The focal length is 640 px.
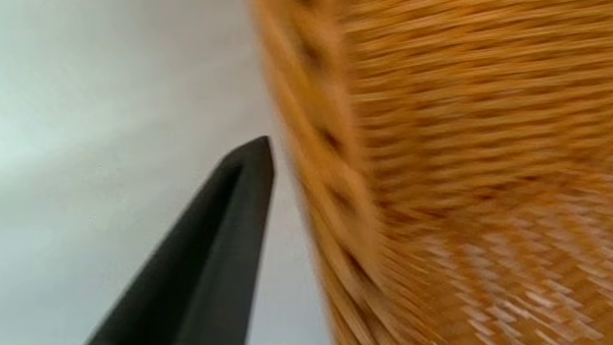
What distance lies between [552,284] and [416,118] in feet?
0.232

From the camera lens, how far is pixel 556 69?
21.4cm

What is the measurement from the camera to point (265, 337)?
22.8 centimetres

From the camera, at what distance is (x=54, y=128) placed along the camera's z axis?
0.183m

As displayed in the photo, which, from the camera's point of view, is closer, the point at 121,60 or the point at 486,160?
the point at 121,60

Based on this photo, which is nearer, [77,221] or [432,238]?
[77,221]

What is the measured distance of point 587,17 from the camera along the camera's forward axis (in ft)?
0.692

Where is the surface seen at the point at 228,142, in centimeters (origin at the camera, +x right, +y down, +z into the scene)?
(-2.3, -0.9, 20.0)

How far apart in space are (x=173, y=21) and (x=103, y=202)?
0.055 m

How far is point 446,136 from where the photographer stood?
21.1 cm

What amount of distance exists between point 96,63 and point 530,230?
0.481ft

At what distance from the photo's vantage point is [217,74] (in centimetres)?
19.2

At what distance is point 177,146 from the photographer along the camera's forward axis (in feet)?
0.640

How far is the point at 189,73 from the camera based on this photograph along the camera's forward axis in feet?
0.621

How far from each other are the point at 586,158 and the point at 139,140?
15.7 centimetres

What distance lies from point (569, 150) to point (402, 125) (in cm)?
7.0

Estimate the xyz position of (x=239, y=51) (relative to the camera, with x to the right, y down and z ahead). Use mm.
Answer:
(-19, -35, 192)

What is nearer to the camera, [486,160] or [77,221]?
[77,221]

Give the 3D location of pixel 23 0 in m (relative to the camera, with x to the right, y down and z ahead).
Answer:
(-0.068, -0.042, 0.171)

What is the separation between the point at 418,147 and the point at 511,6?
0.056m

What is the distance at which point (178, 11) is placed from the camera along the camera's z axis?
0.601 ft
